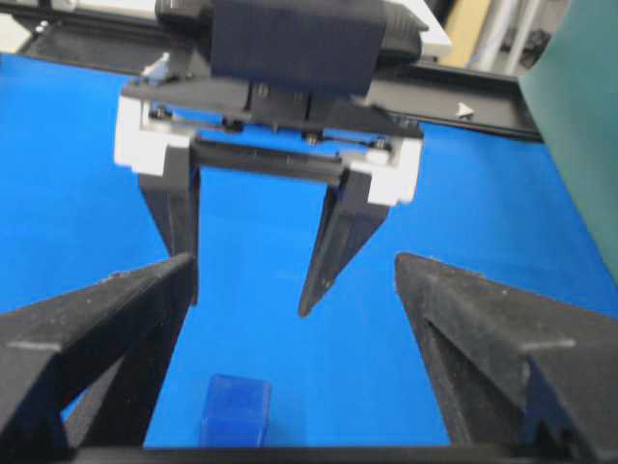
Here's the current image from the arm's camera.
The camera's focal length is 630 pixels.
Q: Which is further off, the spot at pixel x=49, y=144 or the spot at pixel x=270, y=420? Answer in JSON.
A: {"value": "spot at pixel x=49, y=144"}
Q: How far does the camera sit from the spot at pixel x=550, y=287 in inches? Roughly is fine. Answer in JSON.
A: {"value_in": 24}
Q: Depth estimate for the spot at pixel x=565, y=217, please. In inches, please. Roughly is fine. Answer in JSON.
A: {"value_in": 27}
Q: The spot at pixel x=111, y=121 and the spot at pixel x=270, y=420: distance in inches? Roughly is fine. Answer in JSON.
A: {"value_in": 15}
